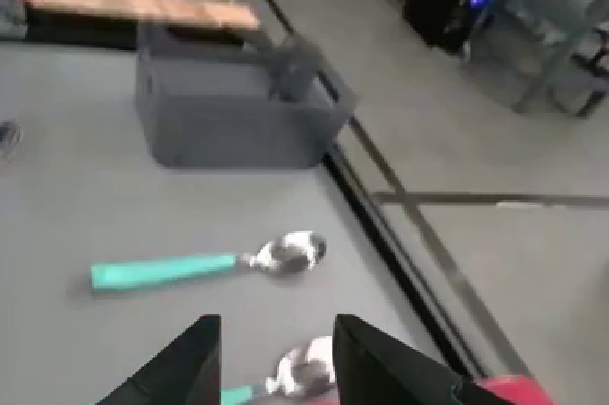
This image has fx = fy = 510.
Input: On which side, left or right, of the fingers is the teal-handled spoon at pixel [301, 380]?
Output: Right.
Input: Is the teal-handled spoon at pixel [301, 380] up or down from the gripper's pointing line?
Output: Down.
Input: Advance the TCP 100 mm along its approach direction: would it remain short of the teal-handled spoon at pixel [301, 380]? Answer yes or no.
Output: Yes.
